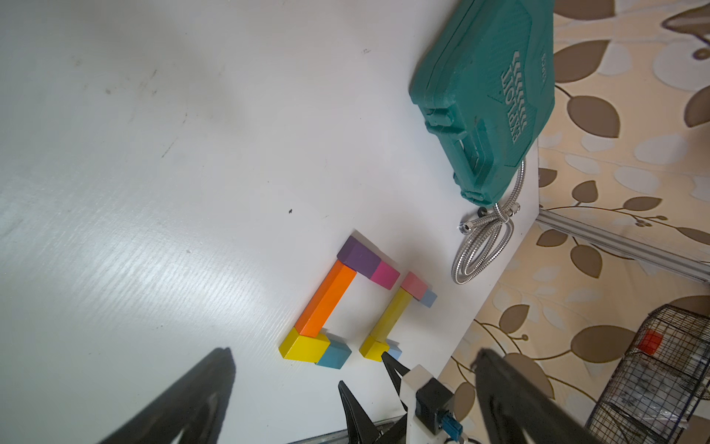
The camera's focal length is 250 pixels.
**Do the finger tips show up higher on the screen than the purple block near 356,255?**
No.

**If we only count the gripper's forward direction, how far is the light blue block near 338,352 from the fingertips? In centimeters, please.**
Approximately 16.4 cm.

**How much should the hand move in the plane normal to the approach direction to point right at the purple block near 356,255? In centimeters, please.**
Right: 0.3 cm, down: 7.5 cm.

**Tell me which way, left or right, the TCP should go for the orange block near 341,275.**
Left.

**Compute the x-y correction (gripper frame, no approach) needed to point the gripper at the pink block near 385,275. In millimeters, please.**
Right: 44 mm, down: 128 mm.

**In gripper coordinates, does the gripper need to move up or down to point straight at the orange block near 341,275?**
Down.

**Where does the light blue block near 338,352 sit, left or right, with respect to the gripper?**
Left.

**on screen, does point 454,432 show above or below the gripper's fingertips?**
Below.

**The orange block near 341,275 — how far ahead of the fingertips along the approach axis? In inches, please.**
Approximately 6.5 in.

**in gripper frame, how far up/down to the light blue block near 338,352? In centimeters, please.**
Down: 21.5 cm.

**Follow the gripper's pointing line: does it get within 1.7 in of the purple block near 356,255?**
No.

